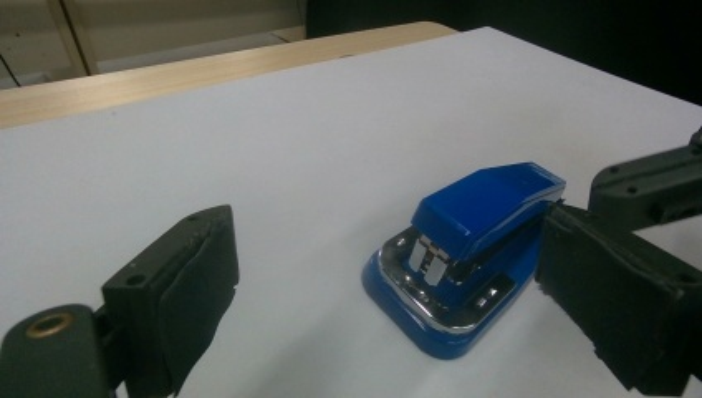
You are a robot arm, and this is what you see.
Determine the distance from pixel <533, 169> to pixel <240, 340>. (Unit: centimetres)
16.3 centimetres
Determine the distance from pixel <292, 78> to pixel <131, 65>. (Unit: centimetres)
121.4 centimetres
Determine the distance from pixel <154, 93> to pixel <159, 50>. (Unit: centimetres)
119.3 centimetres
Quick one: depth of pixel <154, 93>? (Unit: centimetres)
30.8 centimetres
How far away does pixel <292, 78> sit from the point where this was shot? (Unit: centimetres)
31.7 centimetres
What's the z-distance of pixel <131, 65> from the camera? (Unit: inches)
48.6 inches
